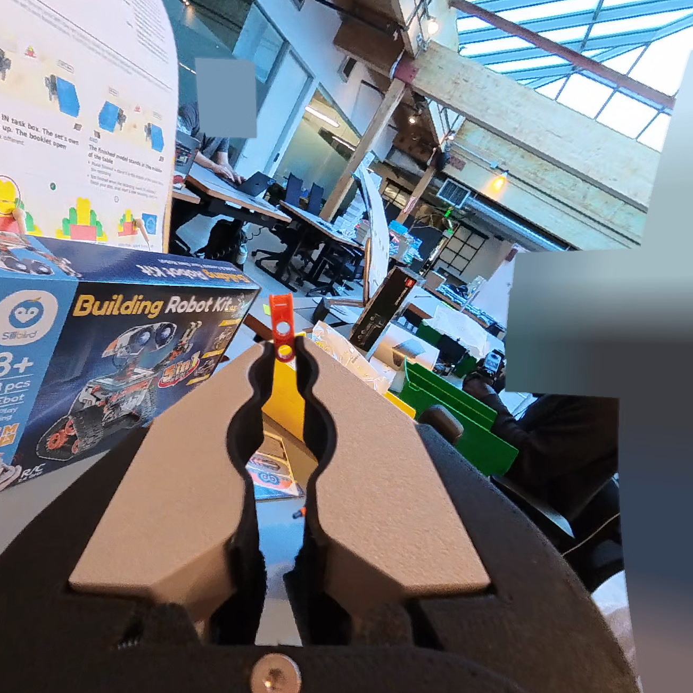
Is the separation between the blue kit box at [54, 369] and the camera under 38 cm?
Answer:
Yep
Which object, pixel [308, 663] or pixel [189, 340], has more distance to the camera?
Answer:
pixel [189, 340]
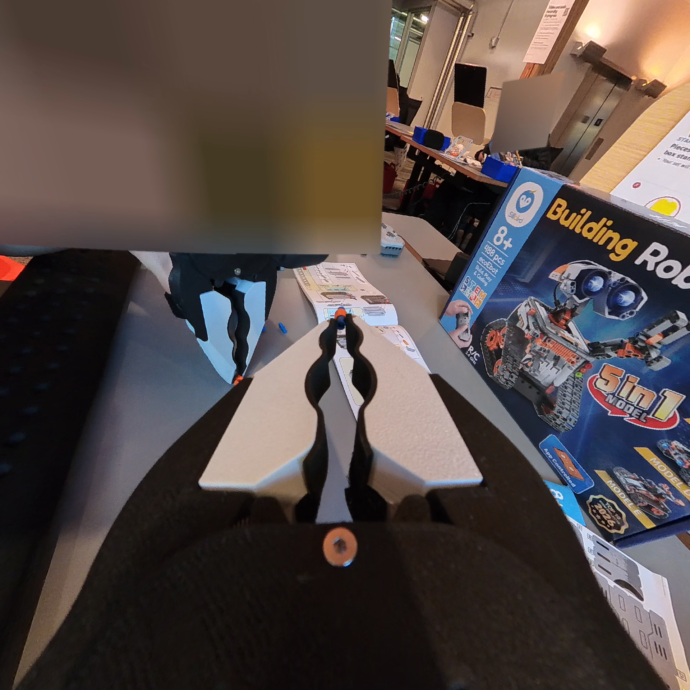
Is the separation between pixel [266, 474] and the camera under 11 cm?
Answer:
Yep
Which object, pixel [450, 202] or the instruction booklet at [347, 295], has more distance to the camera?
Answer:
pixel [450, 202]
